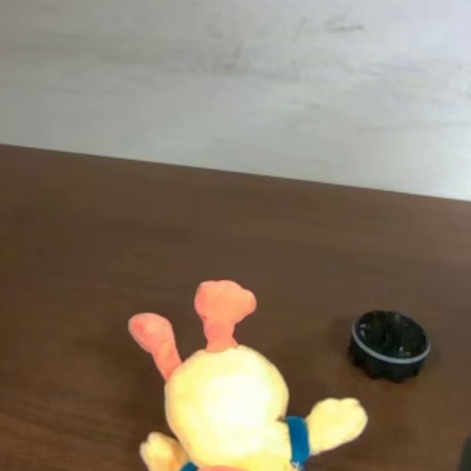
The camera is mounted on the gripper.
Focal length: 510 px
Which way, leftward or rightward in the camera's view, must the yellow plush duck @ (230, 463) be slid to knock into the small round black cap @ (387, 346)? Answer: rightward
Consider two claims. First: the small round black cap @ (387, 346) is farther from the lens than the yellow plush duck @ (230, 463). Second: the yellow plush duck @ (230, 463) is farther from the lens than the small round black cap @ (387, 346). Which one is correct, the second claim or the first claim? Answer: the first claim
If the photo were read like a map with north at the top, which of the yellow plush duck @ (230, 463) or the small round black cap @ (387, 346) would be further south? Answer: the yellow plush duck
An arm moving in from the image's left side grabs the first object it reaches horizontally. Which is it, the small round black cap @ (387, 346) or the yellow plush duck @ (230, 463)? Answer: the yellow plush duck
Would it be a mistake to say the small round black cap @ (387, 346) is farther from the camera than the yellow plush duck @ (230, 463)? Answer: no
